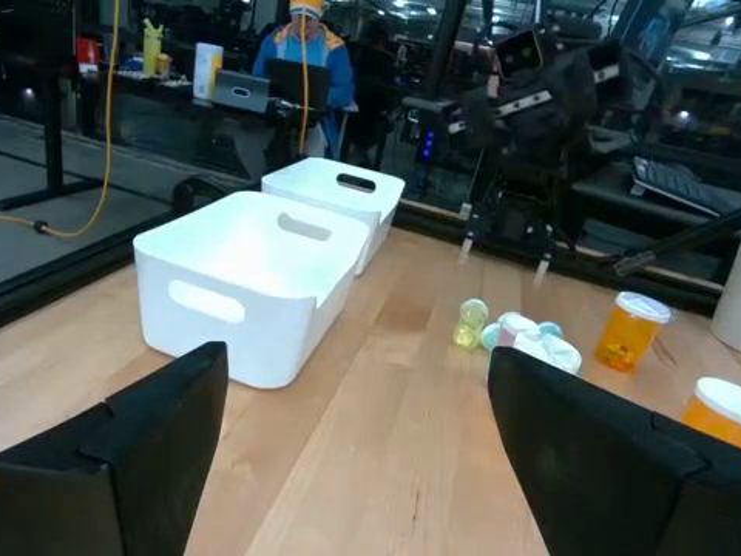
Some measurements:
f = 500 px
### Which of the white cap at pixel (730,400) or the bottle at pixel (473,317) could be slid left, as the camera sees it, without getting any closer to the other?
the bottle

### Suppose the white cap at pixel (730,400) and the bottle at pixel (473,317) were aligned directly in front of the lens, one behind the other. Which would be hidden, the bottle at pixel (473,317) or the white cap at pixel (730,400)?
the bottle

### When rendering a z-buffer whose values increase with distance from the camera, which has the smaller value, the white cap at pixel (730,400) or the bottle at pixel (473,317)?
the white cap

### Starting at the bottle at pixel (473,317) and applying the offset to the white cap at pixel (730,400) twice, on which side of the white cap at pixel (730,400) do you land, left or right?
right

